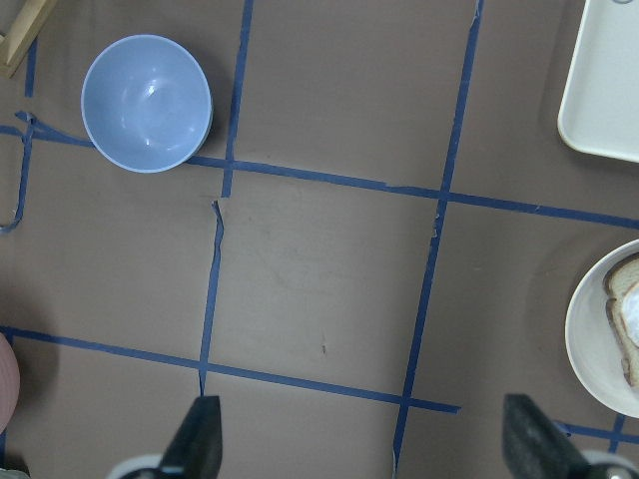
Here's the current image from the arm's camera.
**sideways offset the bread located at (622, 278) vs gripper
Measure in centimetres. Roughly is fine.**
right 31 cm

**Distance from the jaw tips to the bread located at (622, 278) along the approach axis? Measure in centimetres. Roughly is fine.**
around 33 cm

